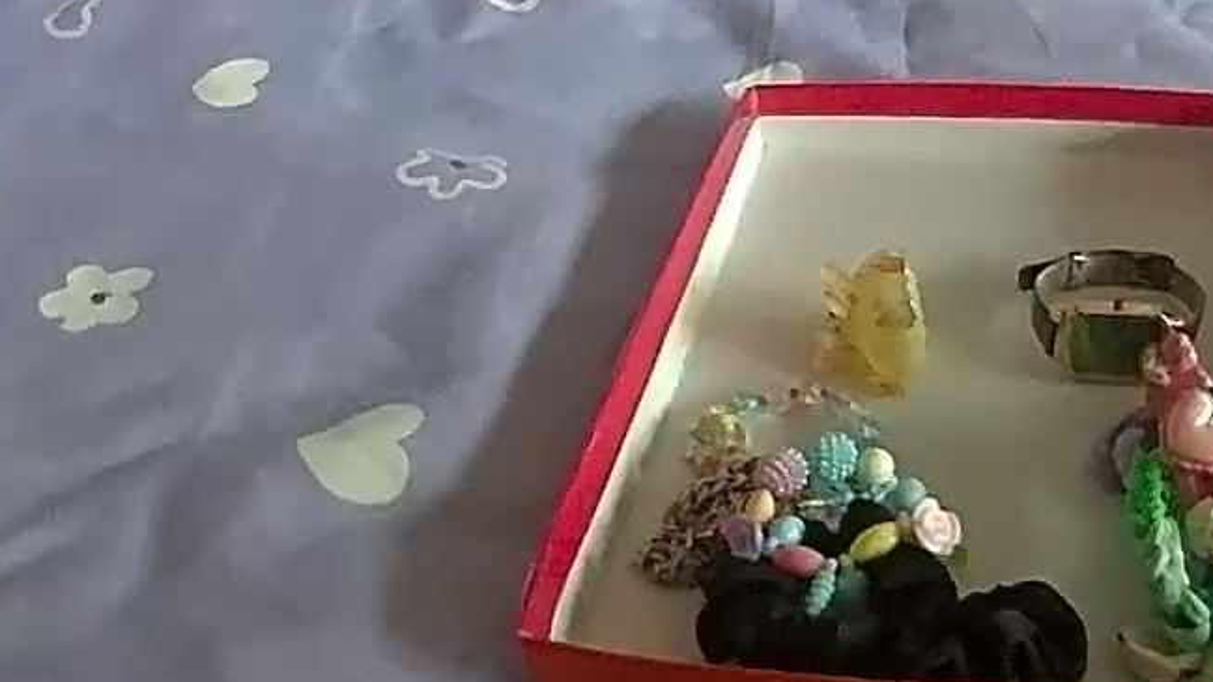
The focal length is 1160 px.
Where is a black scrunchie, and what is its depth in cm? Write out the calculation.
Position in the image: (914, 626)
Edge pixels: (705, 596), (1082, 623)
Span in pixels = sqrt((1082 - 705)**2 + (623 - 596)**2) = 378 px
Physical span ~ 8.4 cm
Depth = focal length * physical span / span in pixels = 1160 * 8.4 / 378 = 25.8 cm
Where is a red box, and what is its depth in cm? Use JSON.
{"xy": [1081, 127], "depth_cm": 42.4}
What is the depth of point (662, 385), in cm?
33.9
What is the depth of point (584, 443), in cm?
29.6
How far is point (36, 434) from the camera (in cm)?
33.6
